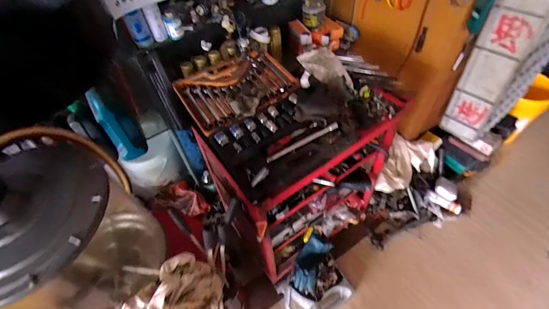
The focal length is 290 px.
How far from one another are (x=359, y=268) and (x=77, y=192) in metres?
1.38

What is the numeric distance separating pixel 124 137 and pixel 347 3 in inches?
49.59

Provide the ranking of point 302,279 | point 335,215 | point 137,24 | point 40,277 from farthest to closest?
point 335,215, point 302,279, point 137,24, point 40,277

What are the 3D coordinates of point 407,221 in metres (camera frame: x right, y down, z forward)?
(0.728, 0.369, 1.581)

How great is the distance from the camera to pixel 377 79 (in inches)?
43.10

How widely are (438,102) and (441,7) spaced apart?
529mm

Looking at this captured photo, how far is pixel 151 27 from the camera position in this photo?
1023mm

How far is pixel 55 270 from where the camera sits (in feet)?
1.17

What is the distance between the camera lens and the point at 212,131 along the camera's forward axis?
38.02 inches

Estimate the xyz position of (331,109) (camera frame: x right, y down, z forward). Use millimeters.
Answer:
(184, -145, 934)

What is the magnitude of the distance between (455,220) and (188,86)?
1.55 m

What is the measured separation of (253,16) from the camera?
133.9 centimetres

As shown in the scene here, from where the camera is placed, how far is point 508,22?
42.22 inches

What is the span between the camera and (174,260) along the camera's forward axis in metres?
0.58

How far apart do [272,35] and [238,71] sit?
29.1cm

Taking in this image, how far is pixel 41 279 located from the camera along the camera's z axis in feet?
1.14

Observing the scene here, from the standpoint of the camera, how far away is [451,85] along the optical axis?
1.41 m

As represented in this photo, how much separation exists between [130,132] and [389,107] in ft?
3.28

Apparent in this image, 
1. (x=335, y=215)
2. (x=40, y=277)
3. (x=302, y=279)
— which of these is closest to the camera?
(x=40, y=277)

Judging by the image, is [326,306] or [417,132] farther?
[417,132]

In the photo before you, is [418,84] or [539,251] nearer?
[418,84]

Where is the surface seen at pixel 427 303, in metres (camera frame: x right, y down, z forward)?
(0.723, 0.703, 1.364)

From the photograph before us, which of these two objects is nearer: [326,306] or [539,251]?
[326,306]
